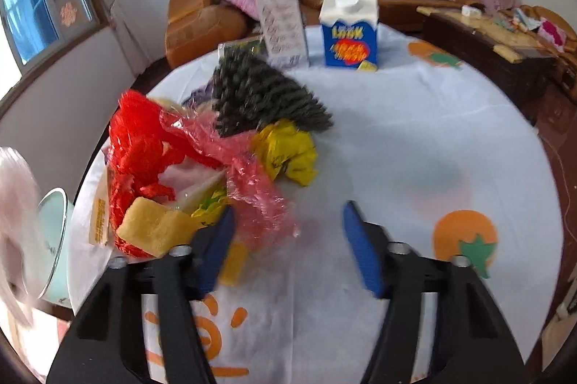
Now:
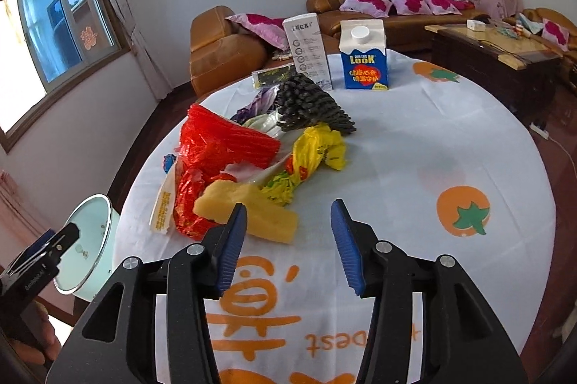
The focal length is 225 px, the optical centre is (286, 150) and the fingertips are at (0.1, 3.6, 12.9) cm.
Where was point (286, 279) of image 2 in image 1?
[232, 324]
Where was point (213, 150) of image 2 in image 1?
[141, 152]
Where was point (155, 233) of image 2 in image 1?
[97, 246]
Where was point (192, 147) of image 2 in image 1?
[117, 149]
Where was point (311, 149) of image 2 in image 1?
[264, 160]
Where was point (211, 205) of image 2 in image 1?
[133, 231]
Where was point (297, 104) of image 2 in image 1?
[237, 97]
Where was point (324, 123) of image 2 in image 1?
[287, 121]
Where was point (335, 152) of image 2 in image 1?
[299, 162]
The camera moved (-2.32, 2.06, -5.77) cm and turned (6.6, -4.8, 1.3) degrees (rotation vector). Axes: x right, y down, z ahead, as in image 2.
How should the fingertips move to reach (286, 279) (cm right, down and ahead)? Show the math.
Match in image 1: (232, 324)
Lens distortion: too large to triangulate
Depth: about 15.3 cm
Right of the camera: about 0.0 cm
Down from the camera: about 10.0 cm
From the fingertips = (right, down, depth) - fingertips = (0.0, 10.0, 15.3) - (0.1, 3.6, 12.9) = (-0.1, 6.4, 2.4) cm
Between the fingers? no
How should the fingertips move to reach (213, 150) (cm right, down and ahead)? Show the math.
Match in image 1: (141, 152)
Lens distortion: too large to triangulate
Depth: about 20.7 cm
Right of the camera: about -6.9 cm
Down from the camera: about 0.0 cm
From the fingertips = (right, down, depth) - fingertips = (-6.9, 0.0, 20.7) - (0.1, 3.6, 12.9) = (-7.0, -3.6, 7.8) cm
Between the fingers? no
